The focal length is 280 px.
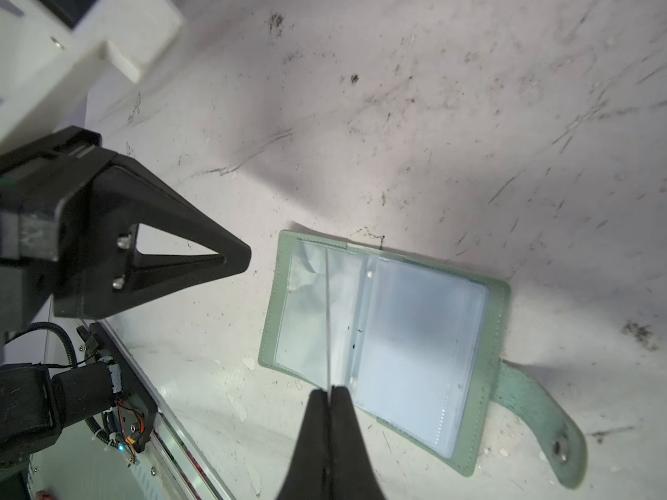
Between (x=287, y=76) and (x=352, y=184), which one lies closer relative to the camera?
(x=352, y=184)

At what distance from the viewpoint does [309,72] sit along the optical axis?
0.21m

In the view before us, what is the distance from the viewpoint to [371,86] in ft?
0.62

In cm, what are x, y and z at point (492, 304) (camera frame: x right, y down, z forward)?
(8.7, 2.8, 15.6)

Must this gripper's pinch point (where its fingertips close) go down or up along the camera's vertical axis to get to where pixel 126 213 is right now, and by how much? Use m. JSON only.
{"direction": "up", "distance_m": 0.064}

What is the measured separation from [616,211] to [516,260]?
4.4cm

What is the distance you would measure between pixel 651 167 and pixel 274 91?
0.773 ft

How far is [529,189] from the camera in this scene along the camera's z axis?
14.6 centimetres

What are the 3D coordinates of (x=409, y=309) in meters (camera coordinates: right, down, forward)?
(0.048, 0.035, 0.180)

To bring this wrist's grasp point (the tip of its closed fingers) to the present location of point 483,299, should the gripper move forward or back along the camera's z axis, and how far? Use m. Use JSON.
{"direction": "forward", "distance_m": 0.062}

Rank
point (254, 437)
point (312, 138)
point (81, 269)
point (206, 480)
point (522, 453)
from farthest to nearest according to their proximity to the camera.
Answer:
point (206, 480) > point (254, 437) > point (312, 138) > point (522, 453) > point (81, 269)

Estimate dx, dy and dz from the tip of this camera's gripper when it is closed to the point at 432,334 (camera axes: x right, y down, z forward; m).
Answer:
(0.062, -0.001, 0.077)

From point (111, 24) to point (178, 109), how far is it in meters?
0.25

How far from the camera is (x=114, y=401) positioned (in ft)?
1.21

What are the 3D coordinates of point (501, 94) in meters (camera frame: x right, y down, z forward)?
(0.090, -0.077, 0.151)

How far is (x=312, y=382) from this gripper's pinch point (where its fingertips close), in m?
0.13

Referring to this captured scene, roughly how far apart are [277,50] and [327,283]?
0.606ft

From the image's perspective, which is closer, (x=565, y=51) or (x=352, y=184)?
(x=565, y=51)

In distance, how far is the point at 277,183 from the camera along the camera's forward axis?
0.23 m

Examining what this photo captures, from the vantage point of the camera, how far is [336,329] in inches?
8.18

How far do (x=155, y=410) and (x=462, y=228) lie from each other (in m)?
0.40

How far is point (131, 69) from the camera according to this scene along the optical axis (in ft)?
0.34

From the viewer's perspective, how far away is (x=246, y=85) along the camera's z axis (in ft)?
0.82

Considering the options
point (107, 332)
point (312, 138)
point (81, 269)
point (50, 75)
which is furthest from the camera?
point (107, 332)

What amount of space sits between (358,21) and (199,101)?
0.18 metres

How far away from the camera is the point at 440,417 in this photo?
172mm

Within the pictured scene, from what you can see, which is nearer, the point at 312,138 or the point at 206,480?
the point at 312,138
